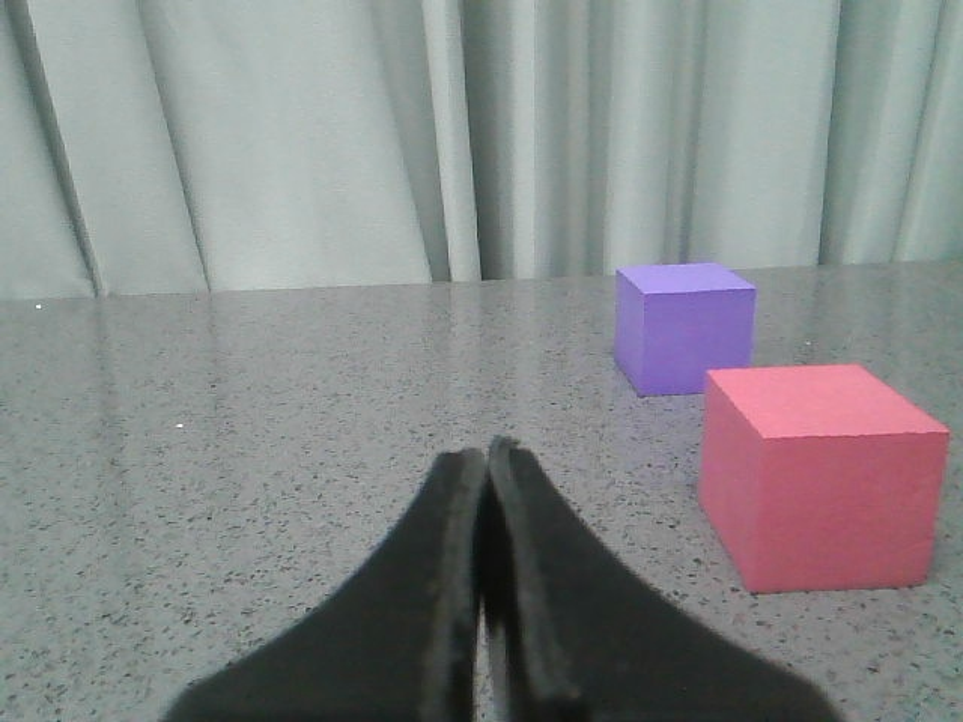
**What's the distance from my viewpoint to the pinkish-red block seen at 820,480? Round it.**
Depth: 24cm.

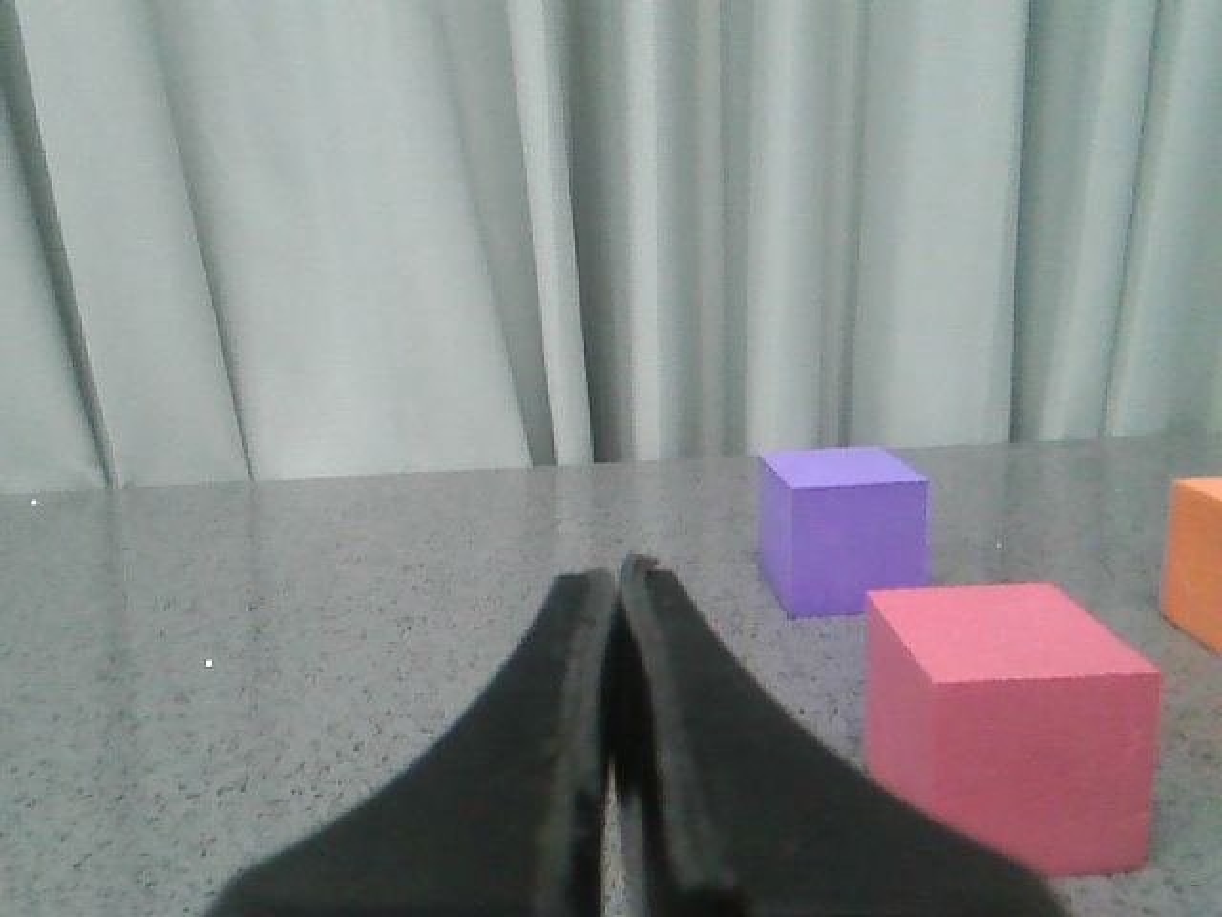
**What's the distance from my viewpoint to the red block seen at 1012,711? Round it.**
Depth: 24cm.

